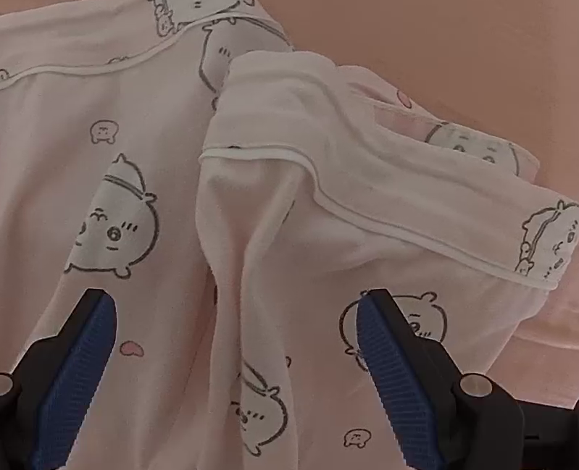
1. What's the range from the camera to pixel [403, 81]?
Approx. 178 mm
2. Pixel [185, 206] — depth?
Approx. 158 mm
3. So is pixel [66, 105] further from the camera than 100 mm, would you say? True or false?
True
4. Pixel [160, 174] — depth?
Approx. 156 mm
